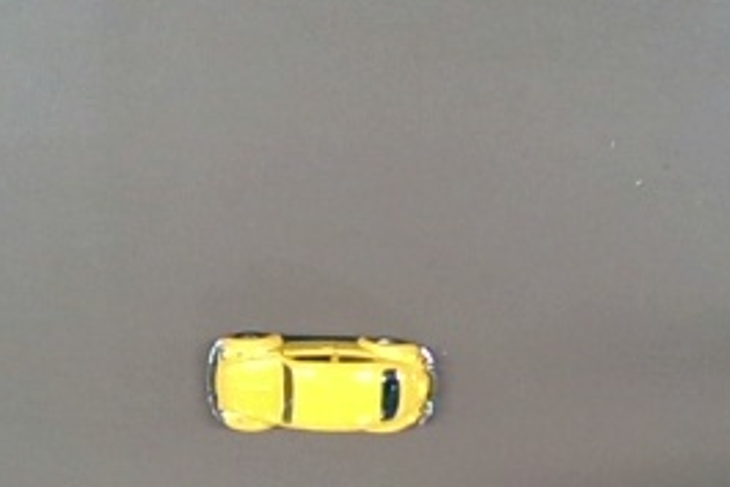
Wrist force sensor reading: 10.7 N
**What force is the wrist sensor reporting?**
The wrist sensor is reporting a force of 10.7 N.

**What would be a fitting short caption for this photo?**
Yellow toy car on grey surface

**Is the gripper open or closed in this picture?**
Can't tell; no gripper is visible

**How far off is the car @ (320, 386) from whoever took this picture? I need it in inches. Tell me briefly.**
Roughly 20.1 in.

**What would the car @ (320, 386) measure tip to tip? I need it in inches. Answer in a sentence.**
I'd say 4.4 in.

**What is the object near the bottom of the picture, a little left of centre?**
It is a toy car seen from above.

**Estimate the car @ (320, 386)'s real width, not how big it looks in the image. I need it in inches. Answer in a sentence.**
It's about 1.8 in across.

